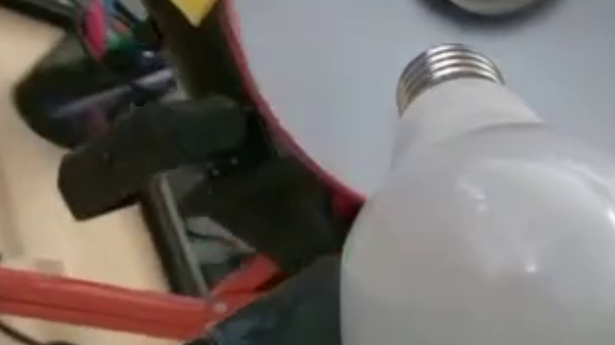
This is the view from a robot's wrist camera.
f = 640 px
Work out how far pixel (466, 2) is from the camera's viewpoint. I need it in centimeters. 18.6
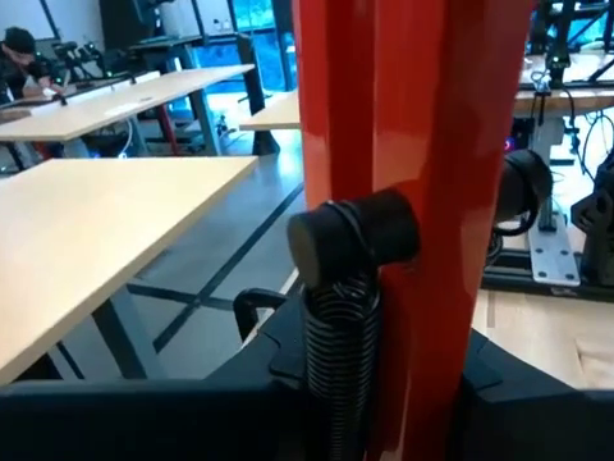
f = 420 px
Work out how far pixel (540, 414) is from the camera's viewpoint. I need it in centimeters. 4.0
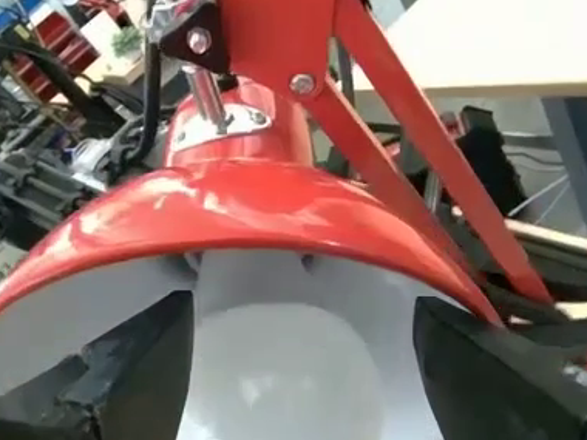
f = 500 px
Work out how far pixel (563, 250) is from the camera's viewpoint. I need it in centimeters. 61.0
